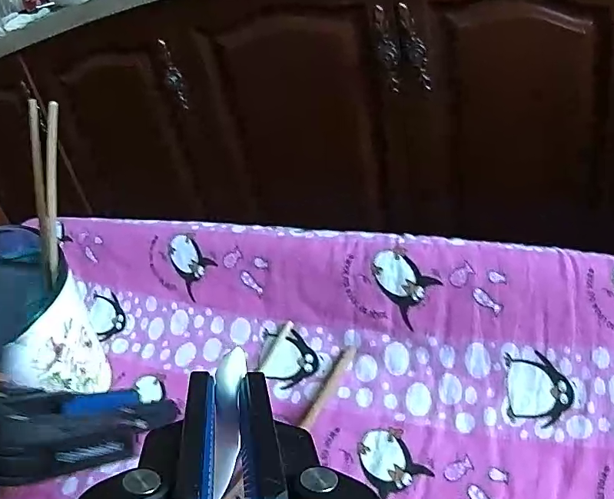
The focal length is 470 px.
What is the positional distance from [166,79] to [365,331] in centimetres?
69.2

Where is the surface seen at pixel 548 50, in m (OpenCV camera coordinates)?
(0.388, -0.304, 0.624)

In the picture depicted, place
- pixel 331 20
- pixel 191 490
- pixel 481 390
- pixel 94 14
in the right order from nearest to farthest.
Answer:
pixel 191 490 < pixel 481 390 < pixel 331 20 < pixel 94 14

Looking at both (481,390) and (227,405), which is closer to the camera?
(227,405)

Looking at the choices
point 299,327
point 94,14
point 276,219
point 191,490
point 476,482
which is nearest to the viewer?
point 191,490

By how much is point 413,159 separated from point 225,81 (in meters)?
0.364

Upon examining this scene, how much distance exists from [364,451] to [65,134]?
100.9 centimetres

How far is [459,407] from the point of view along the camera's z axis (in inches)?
11.92

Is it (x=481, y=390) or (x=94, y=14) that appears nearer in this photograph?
(x=481, y=390)

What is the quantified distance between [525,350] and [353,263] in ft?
0.494

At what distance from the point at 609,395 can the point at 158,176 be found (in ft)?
3.104

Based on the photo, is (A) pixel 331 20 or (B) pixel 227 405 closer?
(B) pixel 227 405

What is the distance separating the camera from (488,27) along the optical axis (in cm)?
63.5

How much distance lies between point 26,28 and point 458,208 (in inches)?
37.48

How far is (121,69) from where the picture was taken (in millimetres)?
847

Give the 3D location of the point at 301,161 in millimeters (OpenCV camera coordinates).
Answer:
(-8, -165, 888)

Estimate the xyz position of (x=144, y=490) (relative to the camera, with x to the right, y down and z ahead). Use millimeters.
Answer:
(-27, 42, 71)

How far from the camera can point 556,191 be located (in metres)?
0.763

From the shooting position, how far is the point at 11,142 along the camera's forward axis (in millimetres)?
1048

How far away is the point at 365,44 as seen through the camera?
2.334ft

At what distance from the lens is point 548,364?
0.980 ft

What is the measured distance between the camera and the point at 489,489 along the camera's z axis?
253mm

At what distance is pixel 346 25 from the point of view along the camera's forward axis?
0.700 meters
